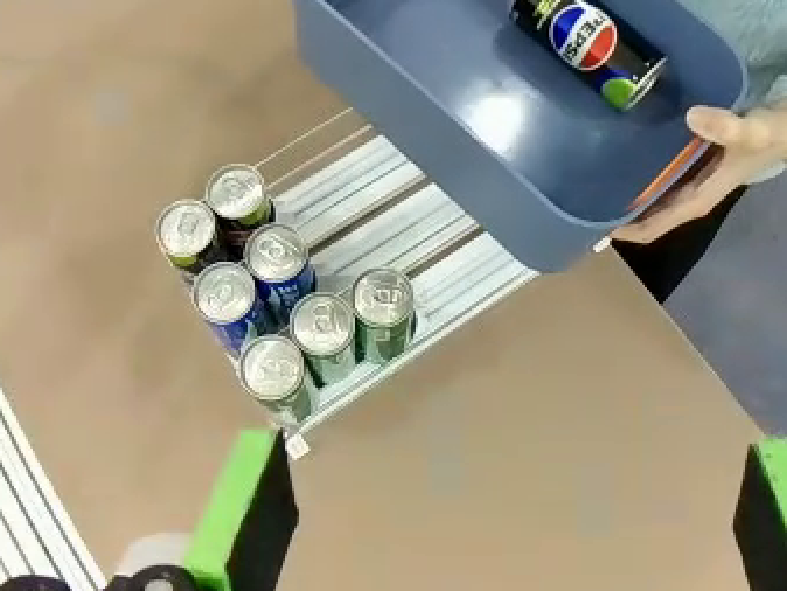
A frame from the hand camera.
For the Pepsi can at pixel (556, 12) to get to the green aluminium drink can at pixel (379, 295), it must be dragged across the image to the left.
The vertical direction in the picture that takes the green aluminium drink can at pixel (379, 295) to the Pepsi can at pixel (556, 12) is up.
